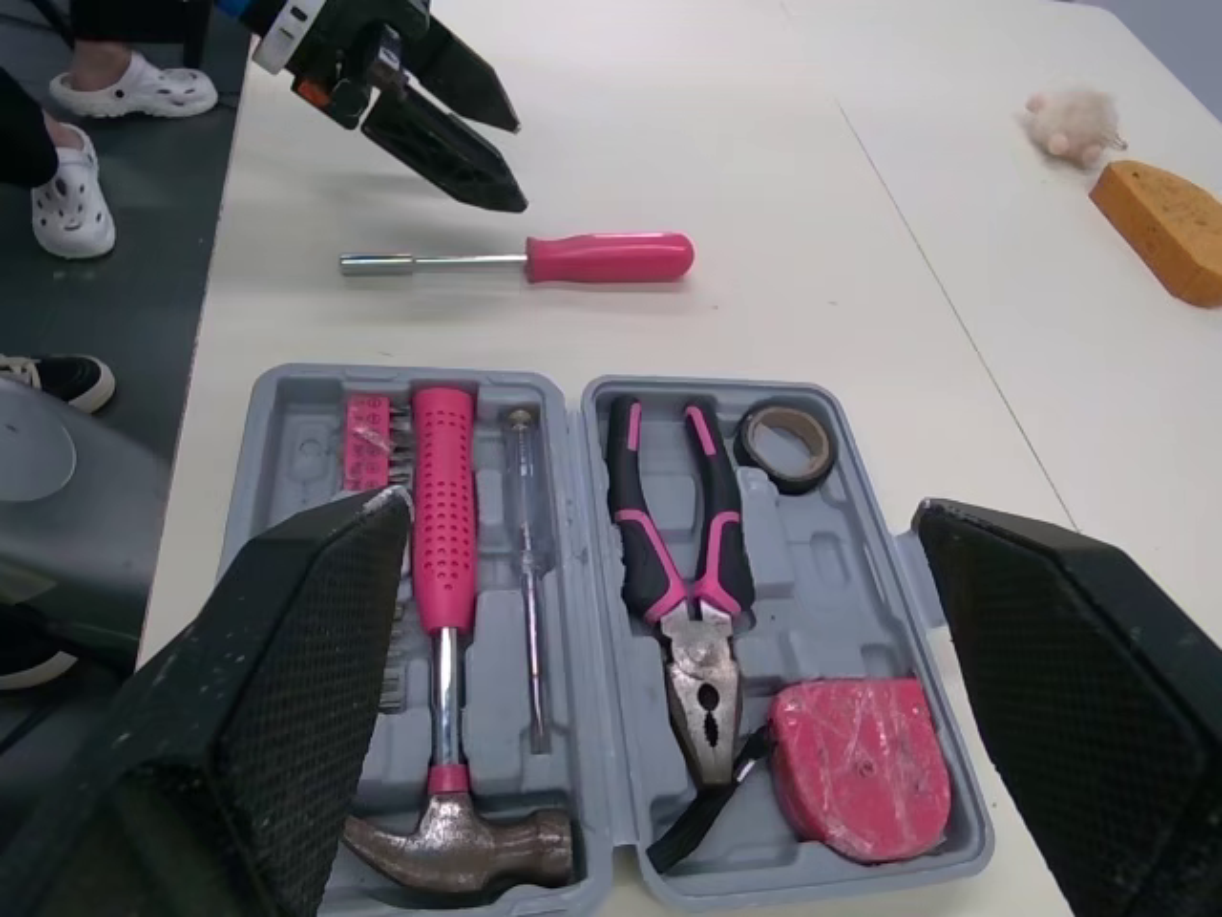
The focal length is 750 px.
need width of the tape roll at (770, 419)
Report lengths in meters.
=> 0.042 m
ok so the thin screwdriver at (600, 256) and the hammer at (455, 854), which one is further away from the camera in this shot
=> The thin screwdriver
